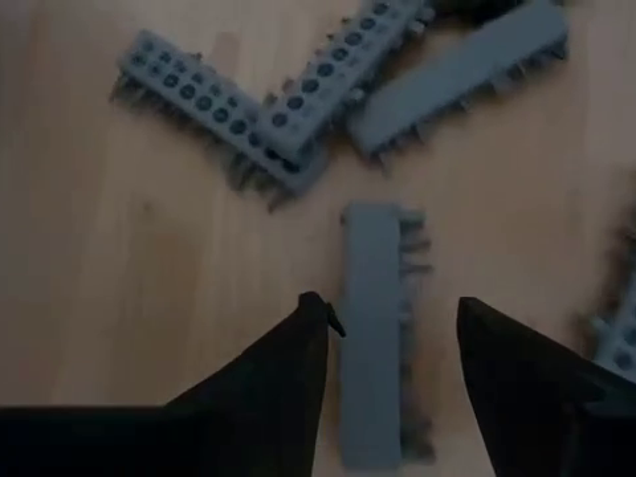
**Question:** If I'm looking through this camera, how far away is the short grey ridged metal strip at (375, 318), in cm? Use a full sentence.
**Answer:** The camera sees the short grey ridged metal strip at (375, 318) at a depth of 13.7 centimeters.

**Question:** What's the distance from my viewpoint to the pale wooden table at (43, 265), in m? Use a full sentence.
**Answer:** The estimated depth of the pale wooden table at (43, 265) from the camera is 0.163 meters.

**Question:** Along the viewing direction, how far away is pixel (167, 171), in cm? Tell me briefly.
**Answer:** Looking through the camera, pixel (167, 171) is about 16.2 centimeters away.

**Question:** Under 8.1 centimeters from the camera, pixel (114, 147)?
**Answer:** No

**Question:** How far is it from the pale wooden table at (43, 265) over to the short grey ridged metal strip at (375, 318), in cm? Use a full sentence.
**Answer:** Measured point to point, the pale wooden table at (43, 265) and the short grey ridged metal strip at (375, 318) are 12.3 centimeters apart.

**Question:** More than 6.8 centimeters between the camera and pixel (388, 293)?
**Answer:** Yes

